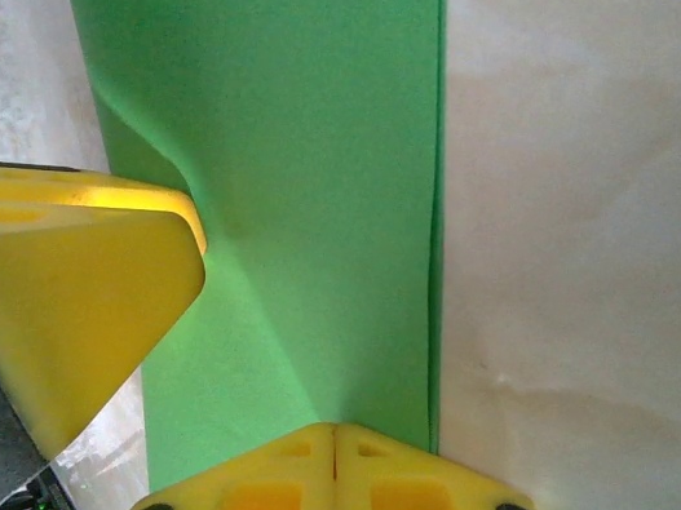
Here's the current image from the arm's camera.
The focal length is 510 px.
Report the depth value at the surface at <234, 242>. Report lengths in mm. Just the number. 104
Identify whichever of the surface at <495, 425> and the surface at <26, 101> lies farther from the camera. surface at <26, 101>
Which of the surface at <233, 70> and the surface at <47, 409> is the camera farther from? surface at <233, 70>
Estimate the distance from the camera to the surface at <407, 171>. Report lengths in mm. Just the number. 68
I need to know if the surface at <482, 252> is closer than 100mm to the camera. yes
